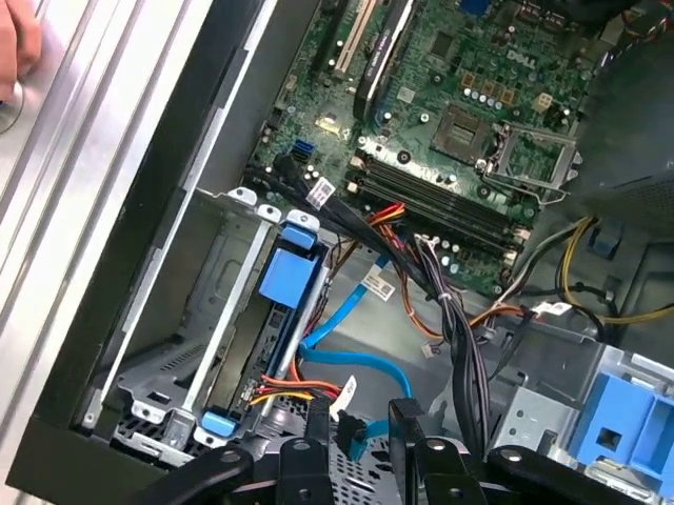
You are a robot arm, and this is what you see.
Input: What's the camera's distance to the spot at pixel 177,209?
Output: About 8.1 in
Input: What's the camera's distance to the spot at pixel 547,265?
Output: About 14.5 in
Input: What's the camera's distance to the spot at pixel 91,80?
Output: About 14.8 in
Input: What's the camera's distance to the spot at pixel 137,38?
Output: About 14.8 in
